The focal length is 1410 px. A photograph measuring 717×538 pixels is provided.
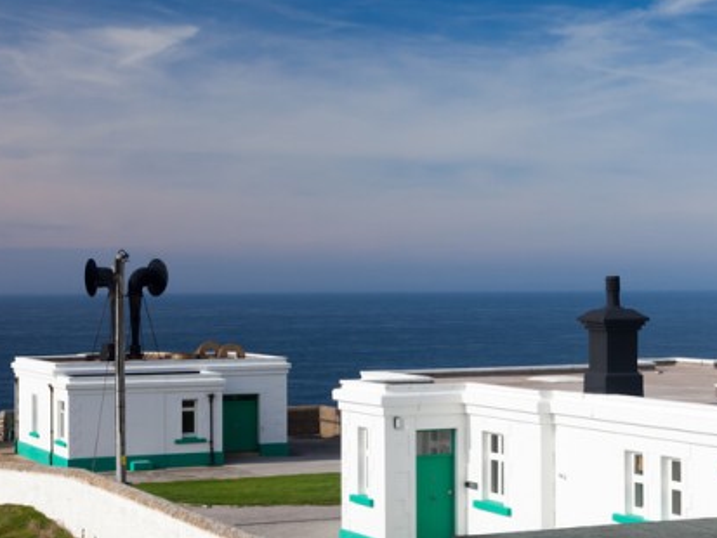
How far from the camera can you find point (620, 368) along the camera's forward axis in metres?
22.7

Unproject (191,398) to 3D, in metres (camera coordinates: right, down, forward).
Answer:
(-4.37, 3.41, 37.28)

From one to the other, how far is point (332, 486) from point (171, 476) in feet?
16.4

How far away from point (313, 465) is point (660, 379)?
11.5m

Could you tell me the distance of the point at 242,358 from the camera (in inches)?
1618

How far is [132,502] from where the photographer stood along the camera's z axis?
26.0m

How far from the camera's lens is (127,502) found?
26.3 meters

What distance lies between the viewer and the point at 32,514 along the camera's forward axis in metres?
31.0

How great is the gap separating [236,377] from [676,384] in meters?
15.7

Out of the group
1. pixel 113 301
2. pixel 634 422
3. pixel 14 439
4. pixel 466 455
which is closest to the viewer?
pixel 634 422

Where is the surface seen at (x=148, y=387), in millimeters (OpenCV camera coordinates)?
(-5411, 3074, 36655)

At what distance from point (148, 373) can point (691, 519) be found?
71.8ft

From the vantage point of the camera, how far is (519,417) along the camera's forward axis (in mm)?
23012

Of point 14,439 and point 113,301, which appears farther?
point 14,439

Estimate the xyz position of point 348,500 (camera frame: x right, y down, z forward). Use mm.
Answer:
(-179, 4037, 24505)

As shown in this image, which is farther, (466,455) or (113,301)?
(113,301)

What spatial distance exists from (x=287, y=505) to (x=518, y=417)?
776 cm

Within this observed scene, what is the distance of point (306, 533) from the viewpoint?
2569 centimetres

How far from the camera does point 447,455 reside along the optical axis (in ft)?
79.5

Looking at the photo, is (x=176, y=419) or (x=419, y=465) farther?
(x=176, y=419)

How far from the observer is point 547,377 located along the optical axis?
91.9 feet

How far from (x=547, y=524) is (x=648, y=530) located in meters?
5.31

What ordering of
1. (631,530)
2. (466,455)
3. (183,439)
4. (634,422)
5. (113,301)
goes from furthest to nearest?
(183,439)
(113,301)
(466,455)
(634,422)
(631,530)
